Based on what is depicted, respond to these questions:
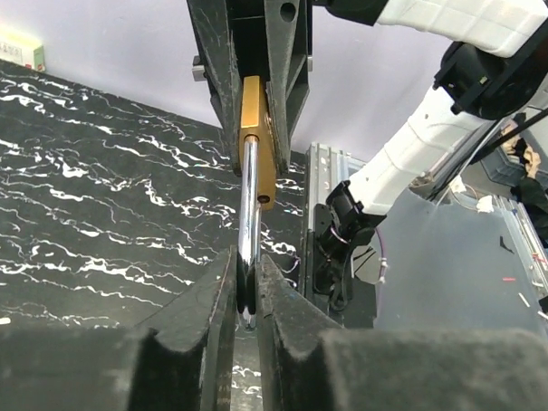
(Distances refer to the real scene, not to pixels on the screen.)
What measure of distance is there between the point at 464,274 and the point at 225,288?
79.8 cm

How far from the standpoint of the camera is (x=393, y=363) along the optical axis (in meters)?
0.033

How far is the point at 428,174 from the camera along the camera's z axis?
90.4cm

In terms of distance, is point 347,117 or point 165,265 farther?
point 347,117

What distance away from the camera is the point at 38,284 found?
1.649 feet

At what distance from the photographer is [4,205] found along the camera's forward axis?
55.9cm

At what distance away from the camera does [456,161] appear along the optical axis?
33.56 inches

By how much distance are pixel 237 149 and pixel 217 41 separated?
57mm

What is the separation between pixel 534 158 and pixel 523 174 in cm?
12.2

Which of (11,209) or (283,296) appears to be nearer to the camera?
(283,296)

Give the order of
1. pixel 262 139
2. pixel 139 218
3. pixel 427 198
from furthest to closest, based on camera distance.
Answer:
1. pixel 427 198
2. pixel 139 218
3. pixel 262 139

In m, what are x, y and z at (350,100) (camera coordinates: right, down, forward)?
(0.156, -0.216, 0.824)

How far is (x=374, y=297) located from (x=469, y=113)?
34.6 cm

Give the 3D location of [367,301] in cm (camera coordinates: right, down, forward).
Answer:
(15.7, 16.2, 67.3)

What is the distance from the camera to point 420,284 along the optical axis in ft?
2.436

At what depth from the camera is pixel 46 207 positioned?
58.0cm

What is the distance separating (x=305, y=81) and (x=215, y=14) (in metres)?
0.078

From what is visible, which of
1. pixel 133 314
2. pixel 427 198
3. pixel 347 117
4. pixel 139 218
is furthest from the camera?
pixel 427 198

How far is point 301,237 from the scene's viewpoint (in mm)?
716

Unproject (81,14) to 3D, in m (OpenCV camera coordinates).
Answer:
(-0.365, -0.362, 0.721)

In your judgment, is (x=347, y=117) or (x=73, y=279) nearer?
(x=73, y=279)

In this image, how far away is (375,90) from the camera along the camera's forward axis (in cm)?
80.4

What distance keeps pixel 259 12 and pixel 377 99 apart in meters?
0.643
